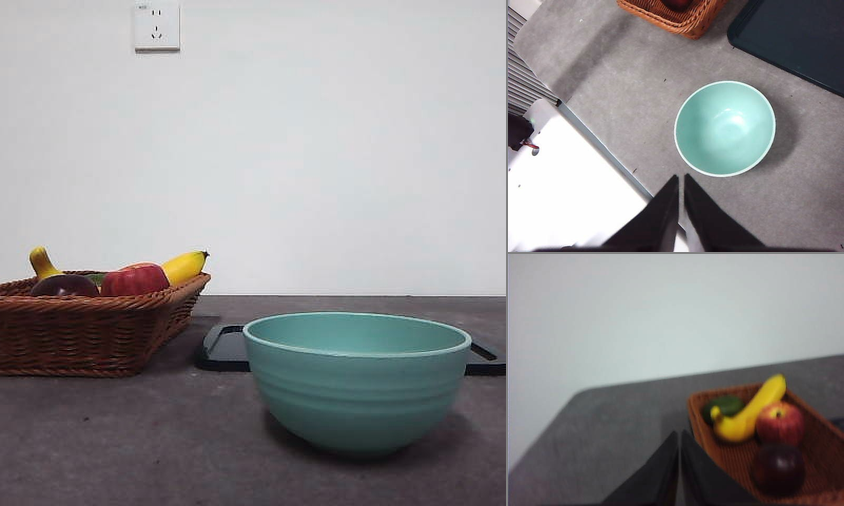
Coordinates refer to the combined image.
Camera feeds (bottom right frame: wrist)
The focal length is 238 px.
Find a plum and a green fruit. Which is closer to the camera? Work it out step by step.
Plum: at (777, 470), depth ≈ 27.6 cm
Green fruit: at (726, 405), depth ≈ 42.8 cm
Comparison: 27.6 < 42.8
Closer: plum
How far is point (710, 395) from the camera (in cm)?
47.7
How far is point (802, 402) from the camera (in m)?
0.403
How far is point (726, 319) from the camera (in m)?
0.703
